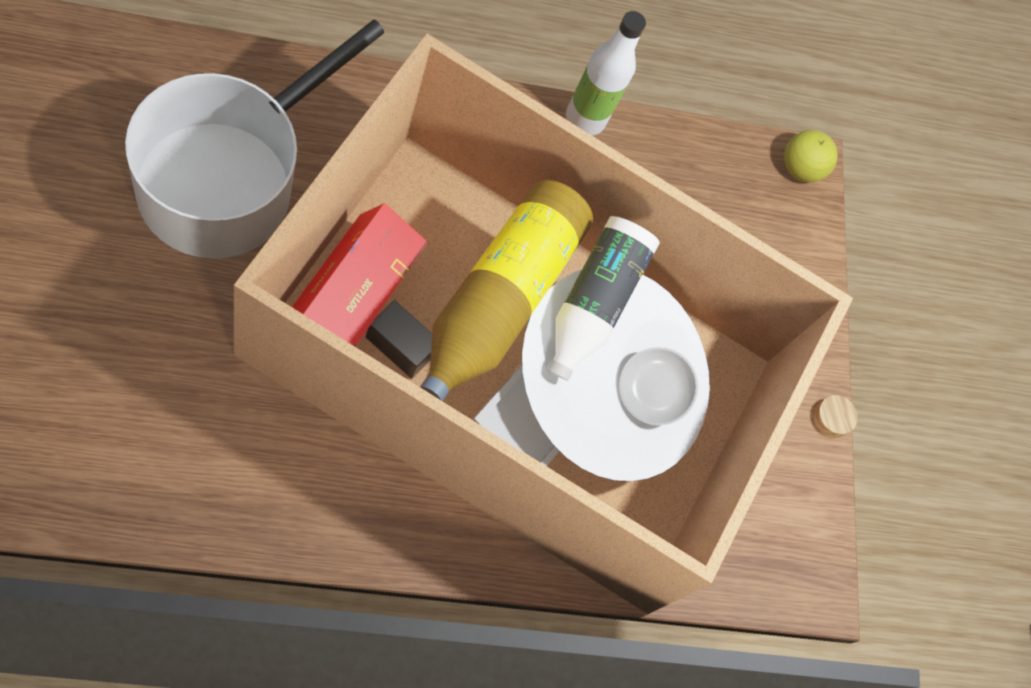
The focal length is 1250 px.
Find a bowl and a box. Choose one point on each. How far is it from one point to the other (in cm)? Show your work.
Bowl: at (658, 386), depth ≈ 154.3 cm
Box: at (361, 273), depth ≈ 151.1 cm
Gap in the image plane ≈ 38.9 cm
Depth gap = 154.3 − 151.1 = 3.2 cm
Total distance = √(gap in the image plane² + depth gap²) = √(38.9² + 3.2²) = 39.0 cm
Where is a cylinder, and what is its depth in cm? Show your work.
Position in the image: (835, 416)
Edge pixels: (817, 429), (852, 404)
Span in pixels = √((852 − 817)² + (429 − 404)²) = 43 px
Physical span ≈ 6.0 cm
Depth = focal length × physical span ÷ span in pixels = 1250 × 6.0 ÷ 43 = 174.4 cm
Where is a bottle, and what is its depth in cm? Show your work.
Position in the image: (606, 76)
Edge pixels: (589, 61), (629, 81)
Span in pixels = √((629 − 589)² + (81 − 61)²) = 45 px
Physical span ≈ 5.8 cm
Depth = focal length × physical span ÷ span in pixels = 1250 × 5.8 ÷ 45 = 161.1 cm
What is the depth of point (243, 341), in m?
1.47
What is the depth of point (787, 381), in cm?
149.2
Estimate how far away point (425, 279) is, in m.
1.62
